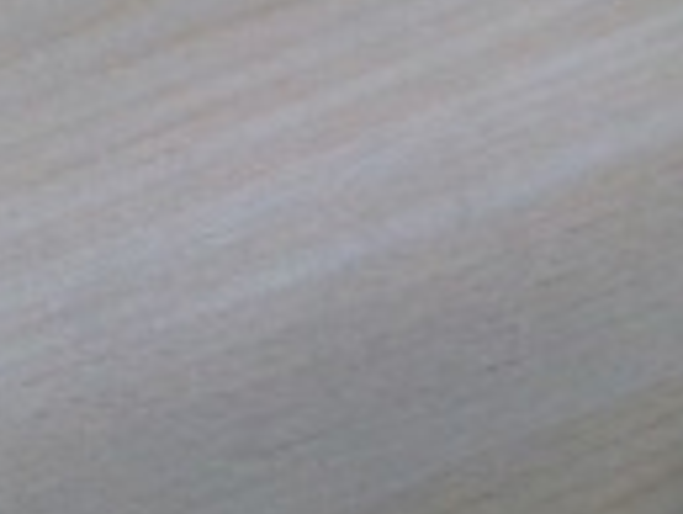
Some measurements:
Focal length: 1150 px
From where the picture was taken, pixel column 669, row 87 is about 0.13 m away.
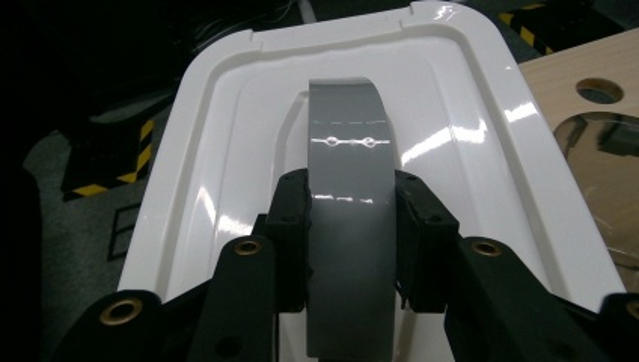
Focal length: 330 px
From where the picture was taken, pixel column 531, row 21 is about 1.41 m away.
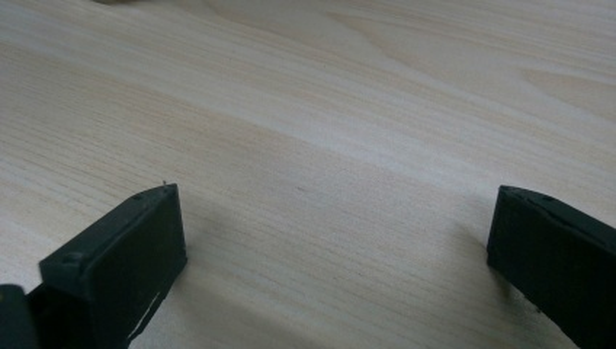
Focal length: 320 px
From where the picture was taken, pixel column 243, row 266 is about 0.09 m away.
